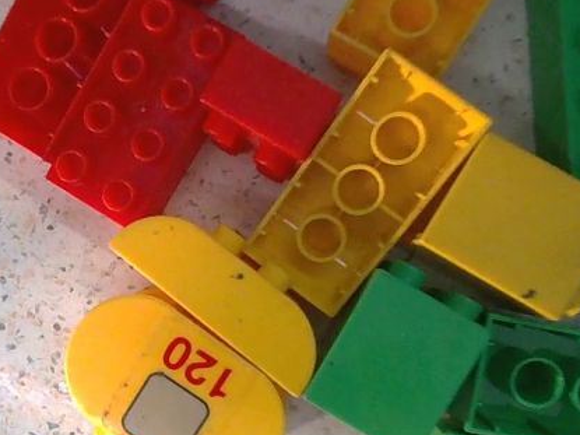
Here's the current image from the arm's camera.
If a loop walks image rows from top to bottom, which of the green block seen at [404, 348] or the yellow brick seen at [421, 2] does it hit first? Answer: The yellow brick.
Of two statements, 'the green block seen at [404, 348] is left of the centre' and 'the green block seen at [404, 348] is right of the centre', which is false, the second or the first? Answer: The first.
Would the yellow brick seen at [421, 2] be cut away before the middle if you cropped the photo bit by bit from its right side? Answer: Yes.
